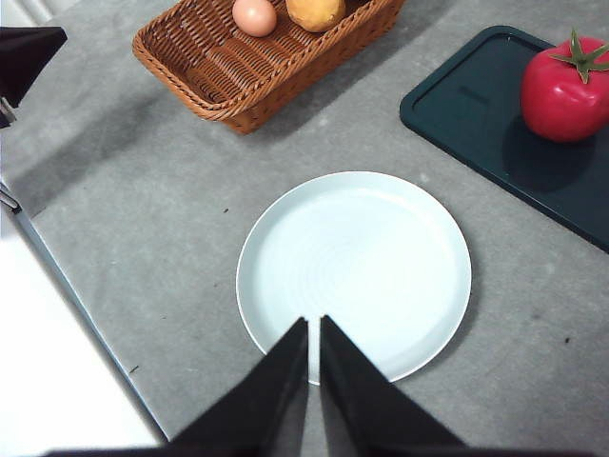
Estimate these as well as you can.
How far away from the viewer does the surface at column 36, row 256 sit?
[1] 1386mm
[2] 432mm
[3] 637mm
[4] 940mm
2
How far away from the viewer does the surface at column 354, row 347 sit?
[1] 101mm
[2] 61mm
1
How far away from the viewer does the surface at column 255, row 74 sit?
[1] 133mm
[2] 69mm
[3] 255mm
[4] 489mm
4
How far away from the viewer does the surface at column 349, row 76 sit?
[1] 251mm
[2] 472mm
2
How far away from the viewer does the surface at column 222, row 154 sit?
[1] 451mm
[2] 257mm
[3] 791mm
1
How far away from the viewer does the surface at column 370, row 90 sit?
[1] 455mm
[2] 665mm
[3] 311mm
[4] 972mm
1
